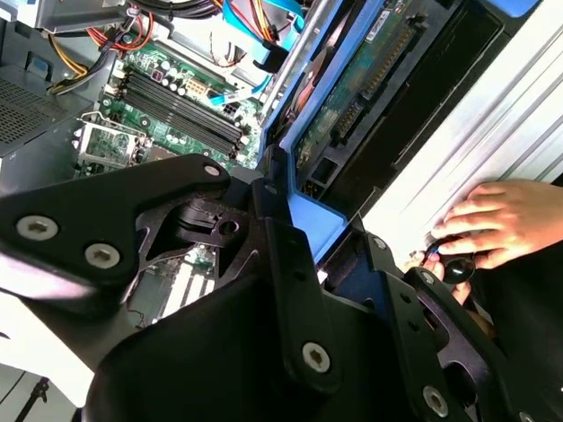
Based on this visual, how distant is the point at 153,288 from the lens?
0.435 meters

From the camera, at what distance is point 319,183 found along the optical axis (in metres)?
0.139

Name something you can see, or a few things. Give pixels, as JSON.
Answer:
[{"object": "disk", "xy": [355, 93]}]

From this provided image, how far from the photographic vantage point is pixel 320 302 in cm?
7.8

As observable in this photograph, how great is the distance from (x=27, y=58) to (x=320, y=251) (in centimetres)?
41.2

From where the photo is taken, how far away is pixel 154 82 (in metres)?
0.371

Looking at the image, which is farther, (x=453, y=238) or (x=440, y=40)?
(x=453, y=238)

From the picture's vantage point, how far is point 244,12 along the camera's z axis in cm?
29.3

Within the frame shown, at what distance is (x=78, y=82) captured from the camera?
36.3cm

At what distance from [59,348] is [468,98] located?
441 mm

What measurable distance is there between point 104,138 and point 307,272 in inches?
15.76

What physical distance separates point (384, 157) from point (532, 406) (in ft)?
0.274

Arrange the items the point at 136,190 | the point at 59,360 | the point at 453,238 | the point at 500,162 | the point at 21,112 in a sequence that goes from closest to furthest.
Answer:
the point at 59,360
the point at 136,190
the point at 21,112
the point at 500,162
the point at 453,238

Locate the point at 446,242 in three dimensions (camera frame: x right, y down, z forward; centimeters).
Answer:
(21.6, 4.2, 46.2)

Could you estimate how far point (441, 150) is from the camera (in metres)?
0.426

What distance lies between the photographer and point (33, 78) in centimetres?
37.7

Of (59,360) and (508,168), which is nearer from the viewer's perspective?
(59,360)

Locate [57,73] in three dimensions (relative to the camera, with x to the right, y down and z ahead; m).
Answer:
(-0.243, -0.150, 0.381)
